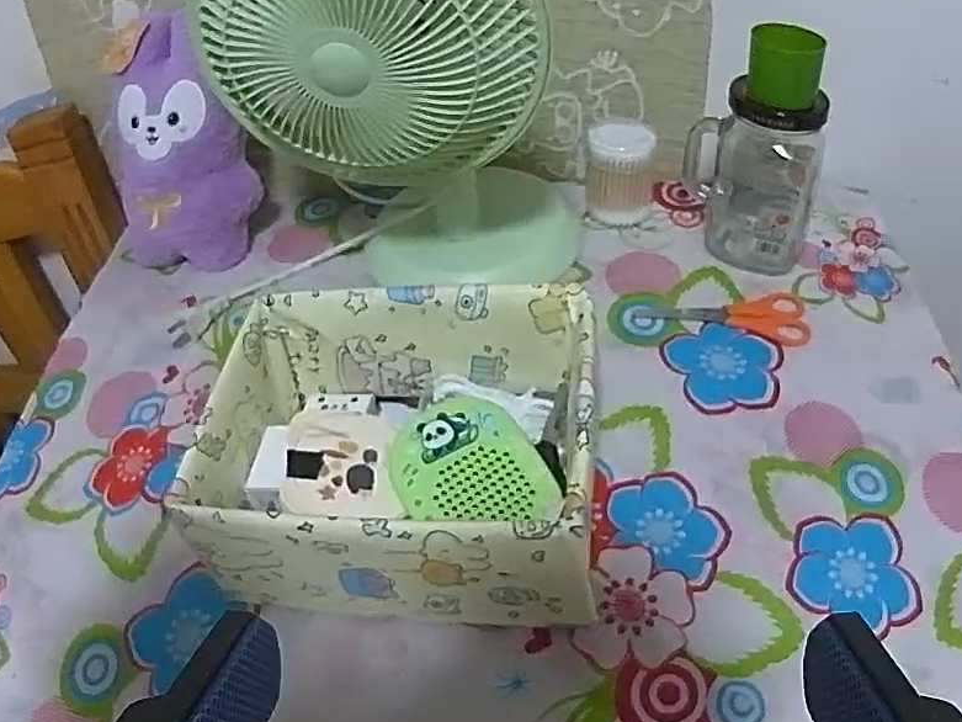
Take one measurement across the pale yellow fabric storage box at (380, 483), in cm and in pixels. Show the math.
Real span ≈ 17.6 cm
Opposite edges: (380, 288), (380, 614)
Span in the image = 614 − 288 = 326 px
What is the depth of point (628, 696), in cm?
35.6
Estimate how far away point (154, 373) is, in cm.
51.9
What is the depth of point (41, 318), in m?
0.718
